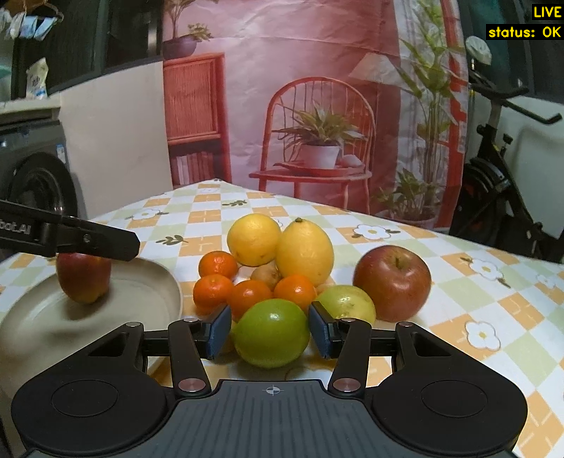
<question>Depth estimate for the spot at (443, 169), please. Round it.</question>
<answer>That's 36 in.</answer>
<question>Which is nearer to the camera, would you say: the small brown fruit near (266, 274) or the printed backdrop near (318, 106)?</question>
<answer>The small brown fruit is nearer the lens.</answer>
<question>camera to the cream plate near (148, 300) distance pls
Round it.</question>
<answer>It's roughly 9 in from the lens.</answer>
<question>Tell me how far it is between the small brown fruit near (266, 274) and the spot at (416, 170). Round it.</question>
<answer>roughly 38 in</answer>
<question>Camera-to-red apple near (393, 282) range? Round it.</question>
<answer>Looks like 7 in.</answer>
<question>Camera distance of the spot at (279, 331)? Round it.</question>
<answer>That's 6 in.</answer>
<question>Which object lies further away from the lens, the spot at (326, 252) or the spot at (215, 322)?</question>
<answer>That's the spot at (326, 252).</answer>
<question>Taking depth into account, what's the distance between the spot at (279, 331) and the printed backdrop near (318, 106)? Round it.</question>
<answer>Looks like 33 in.</answer>
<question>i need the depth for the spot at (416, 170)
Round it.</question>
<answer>It's about 36 in away.</answer>
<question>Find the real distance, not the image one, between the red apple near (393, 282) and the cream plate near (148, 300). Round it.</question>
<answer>They're about 8 in apart.</answer>
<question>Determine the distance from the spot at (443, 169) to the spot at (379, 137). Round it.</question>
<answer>Roughly 14 in.</answer>
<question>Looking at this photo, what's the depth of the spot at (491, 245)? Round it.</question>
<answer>Maybe 34 in.</answer>
